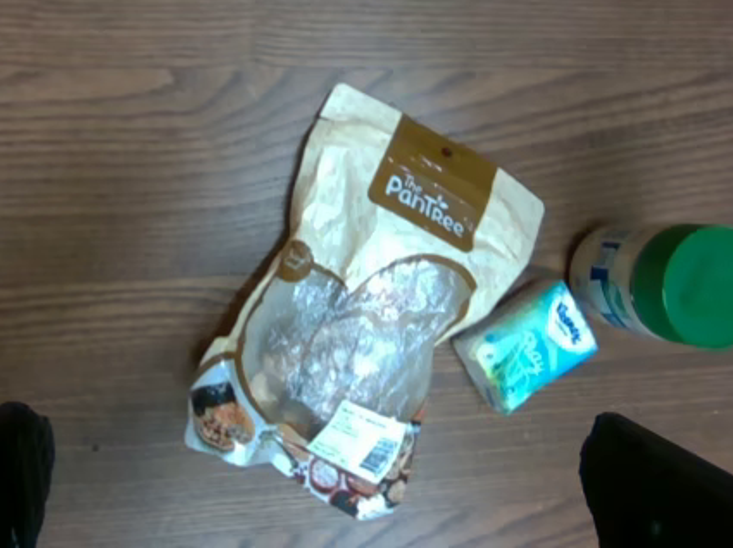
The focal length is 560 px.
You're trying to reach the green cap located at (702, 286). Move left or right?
right
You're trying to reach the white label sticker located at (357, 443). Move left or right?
right
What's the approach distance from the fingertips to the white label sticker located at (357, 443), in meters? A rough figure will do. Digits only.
0.15
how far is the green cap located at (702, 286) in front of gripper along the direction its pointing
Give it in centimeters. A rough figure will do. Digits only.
18
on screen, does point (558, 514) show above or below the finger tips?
below
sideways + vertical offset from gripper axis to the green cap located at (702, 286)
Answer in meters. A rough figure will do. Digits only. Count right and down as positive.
(0.20, 0.08)
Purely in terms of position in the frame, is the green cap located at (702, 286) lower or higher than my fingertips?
higher
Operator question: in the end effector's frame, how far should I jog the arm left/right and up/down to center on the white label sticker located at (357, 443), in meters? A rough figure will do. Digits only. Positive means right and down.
(0.02, 0.16)
